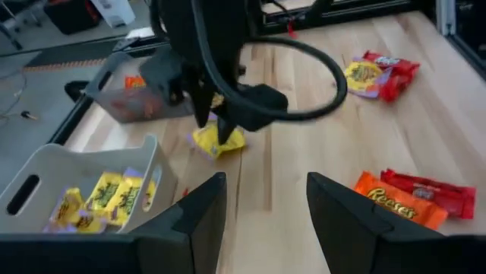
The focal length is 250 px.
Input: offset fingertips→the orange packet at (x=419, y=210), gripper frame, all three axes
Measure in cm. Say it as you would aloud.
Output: Right by sixteen centimetres; down by nine centimetres; forward by eleven centimetres.
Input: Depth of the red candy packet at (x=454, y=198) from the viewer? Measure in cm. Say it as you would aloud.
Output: Twenty-five centimetres.
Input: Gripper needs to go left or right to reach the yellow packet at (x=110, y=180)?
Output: Left.
